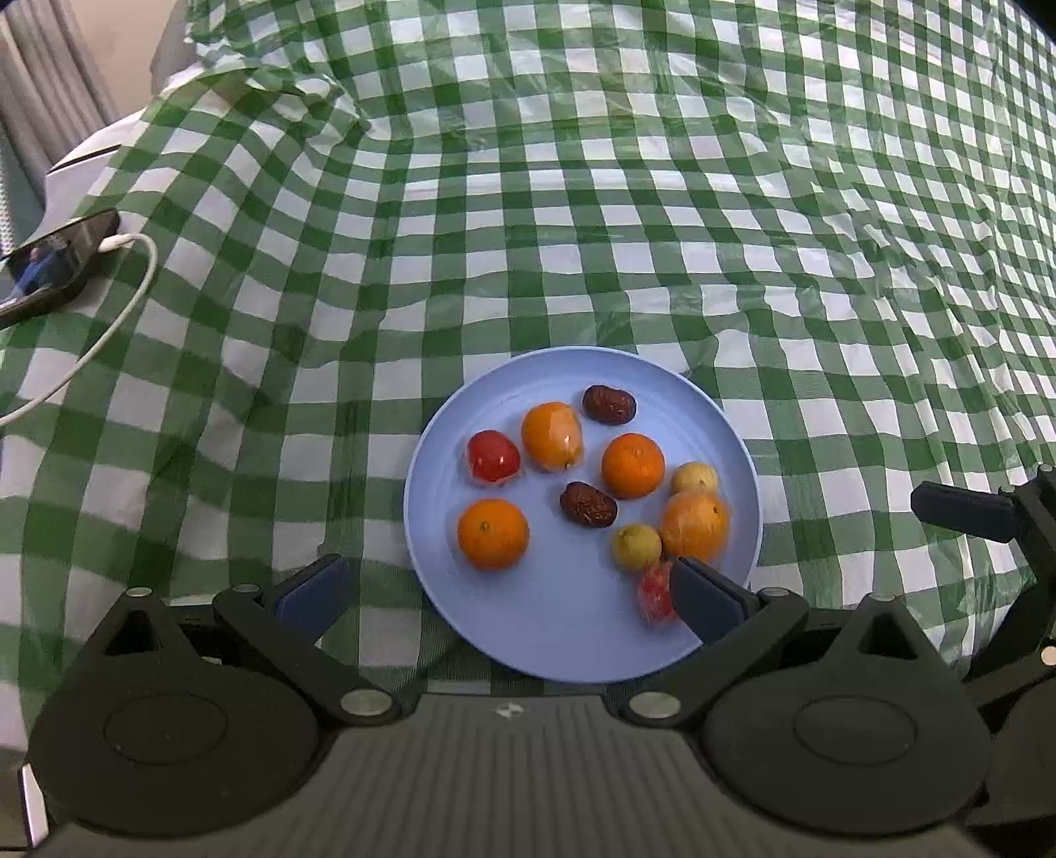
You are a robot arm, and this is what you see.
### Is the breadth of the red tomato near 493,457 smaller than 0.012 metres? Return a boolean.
False

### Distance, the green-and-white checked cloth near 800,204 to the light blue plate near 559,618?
0.47 metres

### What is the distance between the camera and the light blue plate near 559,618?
0.25 metres

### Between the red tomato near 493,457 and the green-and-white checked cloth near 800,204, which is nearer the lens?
The red tomato

